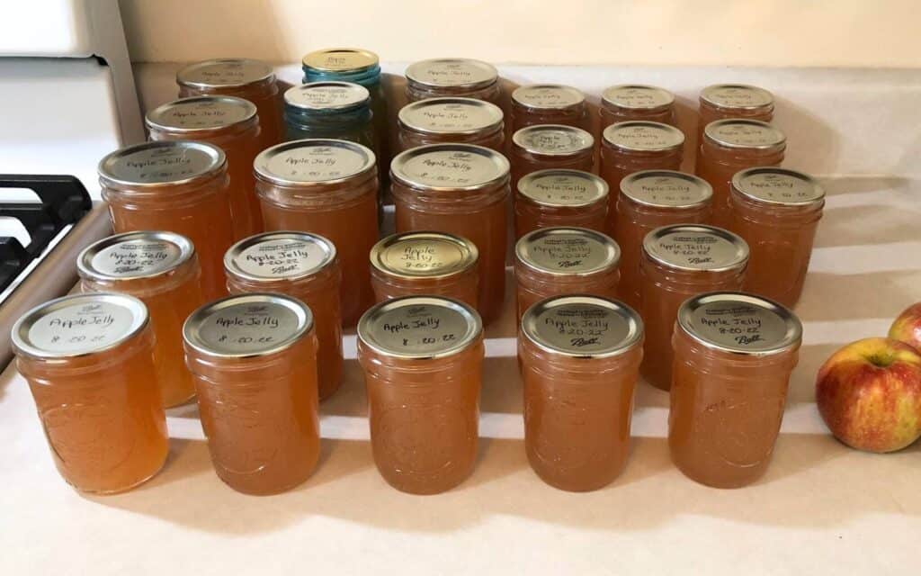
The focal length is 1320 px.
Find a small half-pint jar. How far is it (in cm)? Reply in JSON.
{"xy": [423, 390], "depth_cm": 71.5}
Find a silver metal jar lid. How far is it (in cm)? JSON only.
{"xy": [78, 325], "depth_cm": 73.0}
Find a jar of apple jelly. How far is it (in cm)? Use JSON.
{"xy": [94, 389], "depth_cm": 71.3}
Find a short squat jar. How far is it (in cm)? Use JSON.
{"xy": [256, 389], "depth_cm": 71.5}
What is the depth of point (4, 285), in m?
0.83
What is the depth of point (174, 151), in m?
0.87
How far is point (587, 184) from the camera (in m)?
0.89
